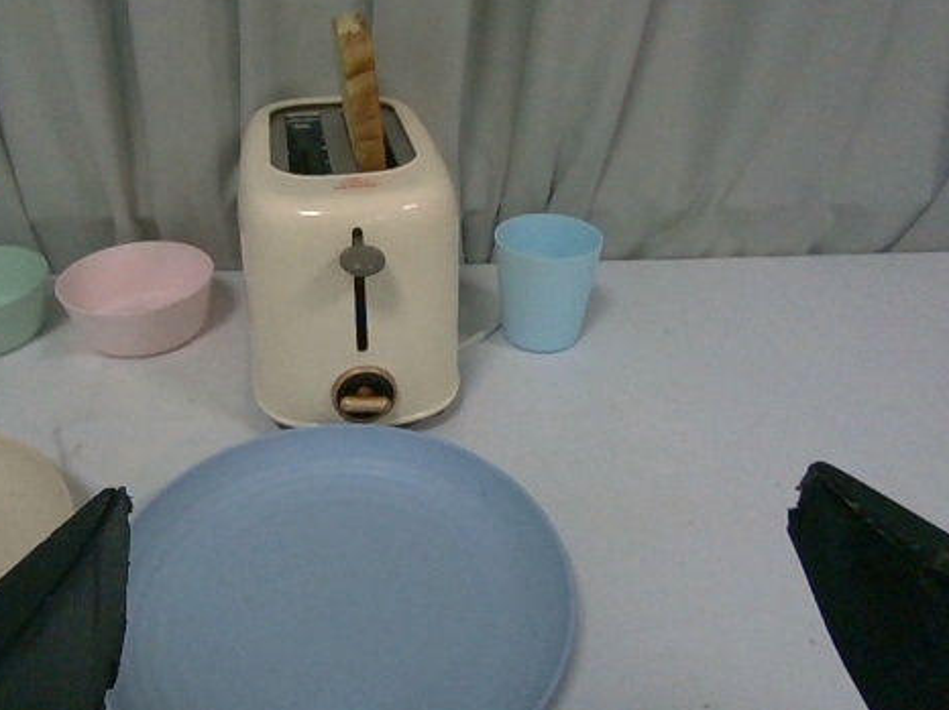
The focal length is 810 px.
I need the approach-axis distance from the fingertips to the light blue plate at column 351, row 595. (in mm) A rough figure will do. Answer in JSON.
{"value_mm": 208}
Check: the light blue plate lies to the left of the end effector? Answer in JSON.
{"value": true}
